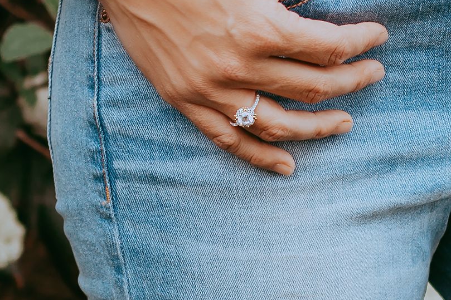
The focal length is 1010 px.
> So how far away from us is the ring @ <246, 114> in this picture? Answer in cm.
51.7 cm
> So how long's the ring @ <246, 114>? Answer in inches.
0.8 in
